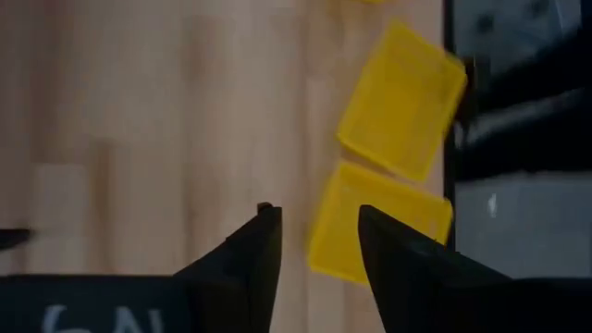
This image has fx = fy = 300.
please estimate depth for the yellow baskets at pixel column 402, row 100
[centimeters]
40.5 centimeters.
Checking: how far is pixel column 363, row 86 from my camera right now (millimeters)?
398 millimeters.
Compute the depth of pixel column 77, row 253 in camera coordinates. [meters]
0.300 meters.
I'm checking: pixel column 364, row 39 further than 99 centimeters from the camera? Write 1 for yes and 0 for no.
0
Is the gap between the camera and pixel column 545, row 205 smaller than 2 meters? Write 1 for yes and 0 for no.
1
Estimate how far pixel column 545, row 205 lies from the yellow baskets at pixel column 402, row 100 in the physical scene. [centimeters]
139.5 centimeters.
